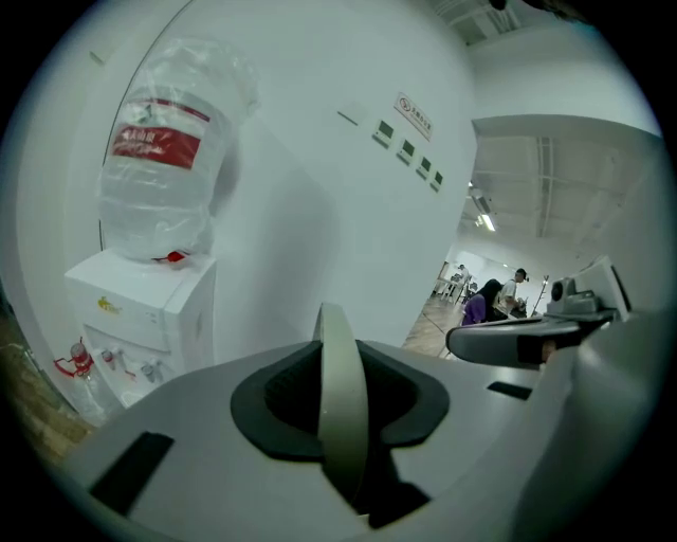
[request] Looking at this photo, what's the depth of the spot at pixel x=399, y=341? Measure in cm. A rough figure will do.
[reply] 104 centimetres
[request] Which is nearer in depth, the spot at pixel x=428, y=274 or the spot at pixel x=191, y=277?
[reply] The spot at pixel x=191, y=277
[request] how far the spot at pixel x=428, y=274 from the spot at pixel x=399, y=341
Measure in cm. A rough figure will do.
[reply] 52 centimetres
[request] depth of the spot at pixel x=442, y=263
Measure in cm. A rough figure will do.
[reply] 93 centimetres
[request] How much is the distance from the spot at pixel x=325, y=145 to the spot at pixel x=191, y=277? Measure in cm. A rough figure will do.
[reply] 51 centimetres
[request] Estimate the distance between the camera and the spot at pixel x=253, y=279. Measure in cm. A rough figure will do.
[reply] 48 centimetres
[request] Tell me how far it is between the spot at pixel x=394, y=232 and the spot at pixel x=442, y=263. Measure in cm. A rough figure will do.
[reply] 53 centimetres
